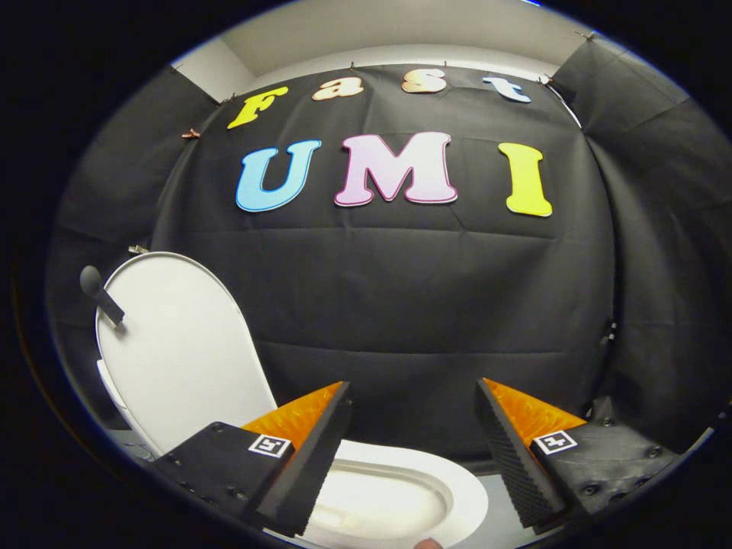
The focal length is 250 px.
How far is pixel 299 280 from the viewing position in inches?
27.72

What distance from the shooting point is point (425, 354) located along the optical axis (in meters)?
0.618

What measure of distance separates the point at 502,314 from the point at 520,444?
610mm

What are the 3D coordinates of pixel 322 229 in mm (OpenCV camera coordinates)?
(-127, -149, 708)

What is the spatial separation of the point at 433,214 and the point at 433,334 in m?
0.374

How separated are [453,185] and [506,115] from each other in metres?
0.477

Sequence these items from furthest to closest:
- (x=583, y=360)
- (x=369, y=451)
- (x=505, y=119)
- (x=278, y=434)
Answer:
(x=505, y=119) → (x=583, y=360) → (x=369, y=451) → (x=278, y=434)

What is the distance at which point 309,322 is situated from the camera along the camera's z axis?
0.684 meters

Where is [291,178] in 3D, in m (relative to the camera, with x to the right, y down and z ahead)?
(-0.258, -0.359, 0.751)

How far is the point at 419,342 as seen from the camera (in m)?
0.624

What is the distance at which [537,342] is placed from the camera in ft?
1.826

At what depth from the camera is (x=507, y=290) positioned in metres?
0.593

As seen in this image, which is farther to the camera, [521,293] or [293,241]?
[293,241]

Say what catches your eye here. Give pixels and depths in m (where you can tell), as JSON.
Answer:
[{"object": "dark knob-like handle", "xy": [97, 293]}, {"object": "white toilet lid", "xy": [176, 343]}, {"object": "black cloth wall", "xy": [415, 304], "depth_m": 0.637}, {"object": "pale floor strip", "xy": [504, 525]}]

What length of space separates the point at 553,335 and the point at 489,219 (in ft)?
1.427

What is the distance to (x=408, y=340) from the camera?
631 mm

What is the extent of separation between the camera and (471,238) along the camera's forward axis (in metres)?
0.627

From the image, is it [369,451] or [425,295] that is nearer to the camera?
[369,451]
